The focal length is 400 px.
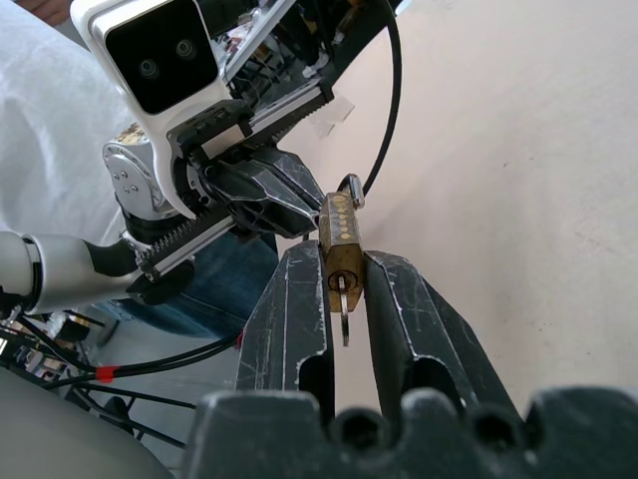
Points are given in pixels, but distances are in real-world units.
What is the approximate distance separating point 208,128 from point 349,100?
0.390 meters

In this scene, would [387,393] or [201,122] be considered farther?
[201,122]

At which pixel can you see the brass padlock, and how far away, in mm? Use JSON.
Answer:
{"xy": [342, 245], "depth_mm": 93}

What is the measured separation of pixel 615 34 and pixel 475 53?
4.95 inches

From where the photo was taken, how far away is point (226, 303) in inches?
24.23

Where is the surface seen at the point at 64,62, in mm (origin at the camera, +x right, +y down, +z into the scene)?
(-314, -217, 485)

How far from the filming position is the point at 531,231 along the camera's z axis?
9.03 inches

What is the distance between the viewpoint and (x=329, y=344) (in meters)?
0.062

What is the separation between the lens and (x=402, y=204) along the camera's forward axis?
32.7cm

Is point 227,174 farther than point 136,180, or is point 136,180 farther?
point 136,180

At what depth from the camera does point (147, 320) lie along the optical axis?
57.5 centimetres

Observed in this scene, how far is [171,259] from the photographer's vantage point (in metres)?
0.182

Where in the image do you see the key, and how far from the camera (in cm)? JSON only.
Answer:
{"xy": [343, 308], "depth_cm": 10.3}

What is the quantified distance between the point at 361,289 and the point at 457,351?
38 millimetres

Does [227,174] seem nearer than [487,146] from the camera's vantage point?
Yes

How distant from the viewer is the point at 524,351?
0.646 feet

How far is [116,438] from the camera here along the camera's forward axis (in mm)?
249

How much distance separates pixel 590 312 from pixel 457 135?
0.604ft

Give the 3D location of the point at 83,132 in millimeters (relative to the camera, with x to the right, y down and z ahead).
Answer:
(-290, -131, 485)
